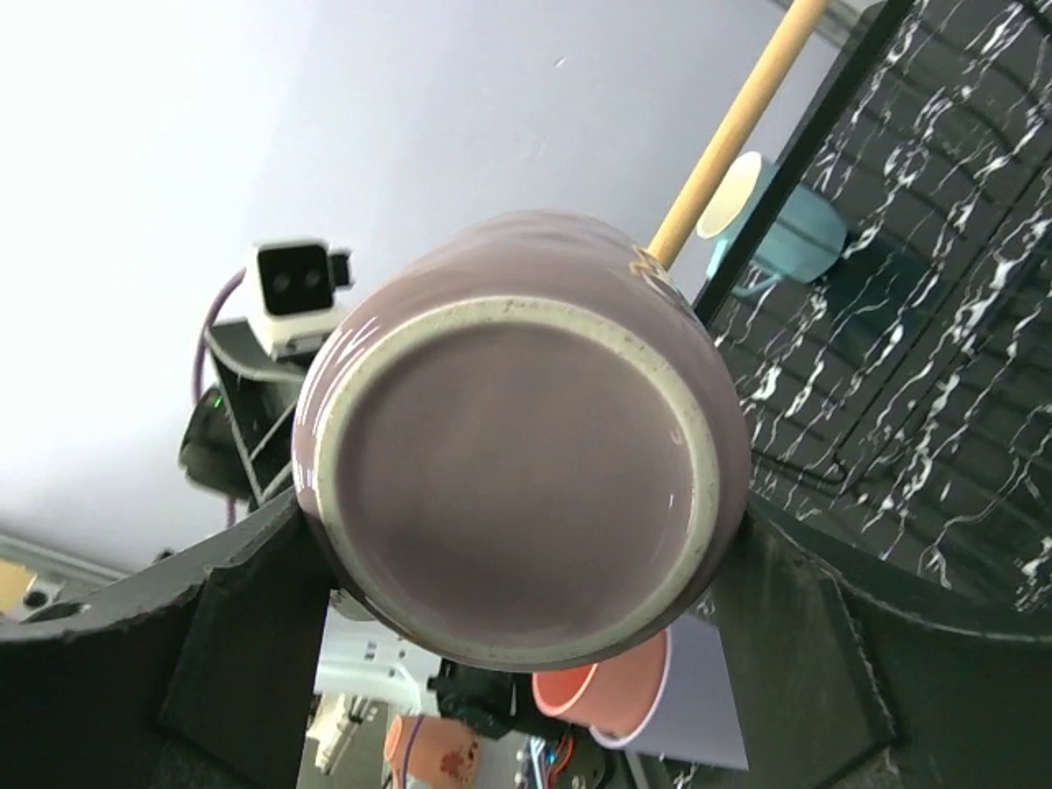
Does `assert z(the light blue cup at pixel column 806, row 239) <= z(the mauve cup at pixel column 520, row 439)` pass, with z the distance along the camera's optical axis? no
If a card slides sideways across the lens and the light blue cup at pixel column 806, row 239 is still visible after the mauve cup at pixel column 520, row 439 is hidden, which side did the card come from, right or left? left
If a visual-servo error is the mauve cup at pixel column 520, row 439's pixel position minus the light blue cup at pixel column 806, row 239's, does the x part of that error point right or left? left
